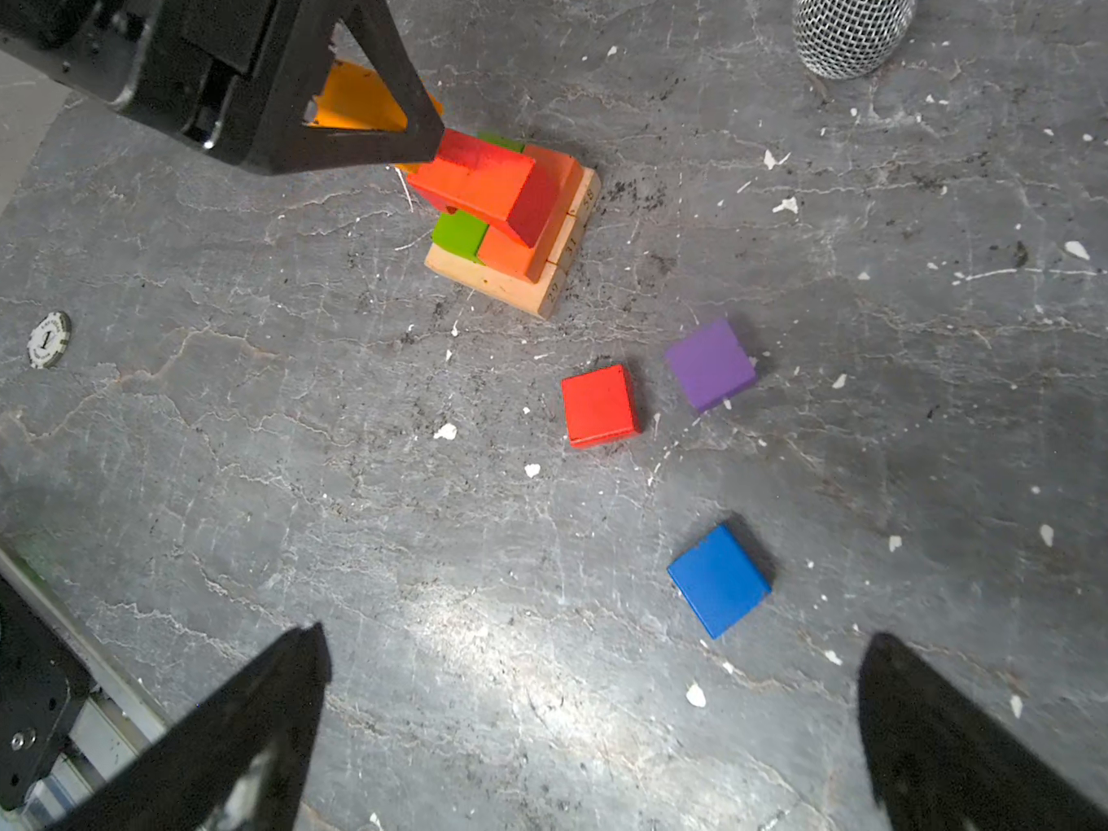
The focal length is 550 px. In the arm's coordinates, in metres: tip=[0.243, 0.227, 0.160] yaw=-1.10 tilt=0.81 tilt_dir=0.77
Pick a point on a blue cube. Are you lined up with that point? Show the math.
Blue cube: pixel (724, 588)
Spot straight below the gripper: (688, 578)
Gap right in the picture ≈ 0.014 m
Gap up in the picture ≈ -0.004 m
Picture right, in the arm's axes = (cos(yaw), sin(yaw)) = (cos(-1.10), sin(-1.10)) = (0.454, -0.891)
Picture up, in the arm's axes = (-sin(yaw), cos(yaw)) = (0.891, 0.454)
Move = gap right · picture right + gap up · picture up = 0.014 · (0.454, -0.891) + (-0.004) · (0.891, 0.454) = (0.003, -0.014) m
Goal = tip + move = (0.243, 0.227) + (0.003, -0.014) = (0.246, 0.213) m
Distance to move = √(0.003² + (-0.014)²) = 0.014 m
Lined up (within 0.02 m)? 0.014 < 0.02, so yes
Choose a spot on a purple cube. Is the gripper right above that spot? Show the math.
Purple cube: pixel (708, 360)
Spot straight below the gripper: (688, 578)
Gap right in the picture ≈ 0.014 m
Gap up in the picture ≈ 0.082 m
Picture right, in the arm's axes = (cos(yaw), sin(yaw)) = (cos(-1.10), sin(-1.10)) = (0.454, -0.891)
Picture up, in the arm's axes = (-sin(yaw), cos(yaw)) = (0.891, 0.454)
Move = gap right · picture right + gap up · picture up = 0.014 · (0.454, -0.891) + 0.082 · (0.891, 0.454) = (0.079, 0.025) m
Goal = tip + move = (0.243, 0.227) + (0.079, 0.025) = (0.322, 0.252) m
Distance to move = √(0.079² + 0.025²) = 0.083 m
Lined up (within 0.02 m)? 0.083 ≥ 0.02, so no
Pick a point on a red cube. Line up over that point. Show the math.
Red cube: pixel (600, 408)
Spot straight below the gripper: (688, 578)
Gap right in the picture ≈ -0.035 m
Gap up in the picture ≈ 0.066 m
Picture right, in the arm's axes = (cos(yaw), sin(yaw)) = (cos(-1.10), sin(-1.10)) = (0.454, -0.891)
Picture up, in the arm's axes = (-sin(yaw), cos(yaw)) = (0.891, 0.454)
Move = gap right · picture right + gap up · picture up = -0.035 · (0.454, -0.891) + 0.066 · (0.891, 0.454) = (0.043, 0.061) m
Goal = tip + move = (0.243, 0.227) + (0.043, 0.061) = (0.286, 0.288) m
Distance to move = √(0.043² + 0.061²) = 0.075 m
Already lined up (within 0.02 m)? 0.075 ≥ 0.02, so no
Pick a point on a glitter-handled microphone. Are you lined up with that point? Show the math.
Glitter-handled microphone: pixel (855, 5)
Spot straight below the gripper: (688, 578)
Gap right in the picture ≈ 0.086 m
Gap up in the picture ≈ 0.210 m
Picture right, in the arm's axes = (cos(yaw), sin(yaw)) = (cos(-1.10), sin(-1.10)) = (0.454, -0.891)
Picture up, in the arm's axes = (-sin(yaw), cos(yaw)) = (0.891, 0.454)
Move = gap right · picture right + gap up · picture up = 0.086 · (0.454, -0.891) + 0.210 · (0.891, 0.454) = (0.226, 0.019) m
Goal = tip + move = (0.243, 0.227) + (0.226, 0.019) = (0.469, 0.246) m
Distance to move = √(0.226² + 0.019²) = 0.227 m
Lined up (within 0.02 m)? 0.227 ≥ 0.02, so no
